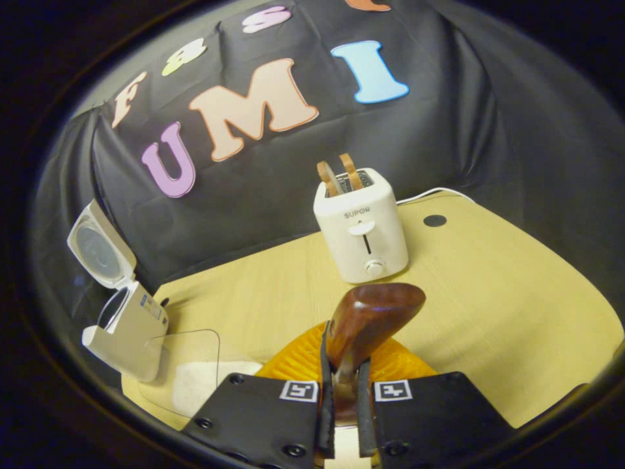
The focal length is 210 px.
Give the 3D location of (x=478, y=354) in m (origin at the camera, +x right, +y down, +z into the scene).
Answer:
(0.190, 0.166, 0.150)

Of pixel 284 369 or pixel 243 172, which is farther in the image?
pixel 243 172

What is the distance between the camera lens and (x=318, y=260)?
1.650ft

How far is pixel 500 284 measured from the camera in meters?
0.214

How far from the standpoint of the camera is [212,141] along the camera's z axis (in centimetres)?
60.6

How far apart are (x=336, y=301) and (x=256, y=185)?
515 mm

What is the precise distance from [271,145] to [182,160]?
1.170 ft

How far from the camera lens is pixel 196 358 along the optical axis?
12.65 inches

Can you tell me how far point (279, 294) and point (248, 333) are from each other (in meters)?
0.122

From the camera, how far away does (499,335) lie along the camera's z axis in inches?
5.96

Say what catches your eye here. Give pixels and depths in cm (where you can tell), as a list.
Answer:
- cooker [128, 329]
- wooden table [515, 306]: 16.7 cm
- white toaster [362, 234]: 29.9 cm
- small black disc [434, 220]: 44.2 cm
- wooden spoon [375, 312]: 6.5 cm

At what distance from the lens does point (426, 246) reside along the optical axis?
37.6 centimetres

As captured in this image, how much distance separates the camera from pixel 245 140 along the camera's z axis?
607mm

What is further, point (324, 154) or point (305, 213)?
point (305, 213)

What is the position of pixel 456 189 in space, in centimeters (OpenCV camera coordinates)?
(46.5, -17.6, 55.9)

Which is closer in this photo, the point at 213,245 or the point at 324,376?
the point at 324,376

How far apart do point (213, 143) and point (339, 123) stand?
43.5 centimetres

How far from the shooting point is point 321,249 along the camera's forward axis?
53.8 centimetres
